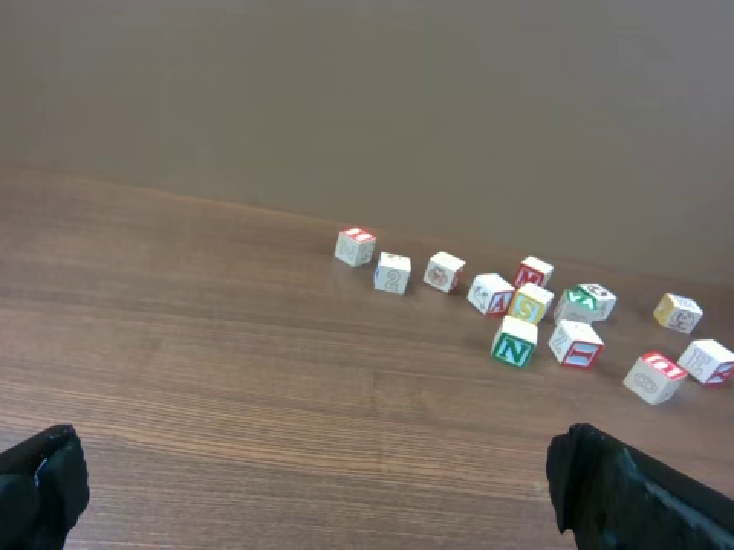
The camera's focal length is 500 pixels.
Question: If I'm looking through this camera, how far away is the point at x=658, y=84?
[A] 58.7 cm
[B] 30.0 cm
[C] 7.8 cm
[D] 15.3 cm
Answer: A

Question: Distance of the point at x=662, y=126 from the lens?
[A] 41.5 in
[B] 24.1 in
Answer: B

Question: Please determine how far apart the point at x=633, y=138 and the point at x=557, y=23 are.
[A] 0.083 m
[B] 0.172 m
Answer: B

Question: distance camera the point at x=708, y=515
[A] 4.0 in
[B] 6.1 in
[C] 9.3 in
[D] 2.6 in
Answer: D

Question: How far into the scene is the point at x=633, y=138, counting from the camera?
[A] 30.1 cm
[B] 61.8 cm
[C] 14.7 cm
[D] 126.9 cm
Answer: B

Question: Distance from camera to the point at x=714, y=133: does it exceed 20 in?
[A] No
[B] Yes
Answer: B

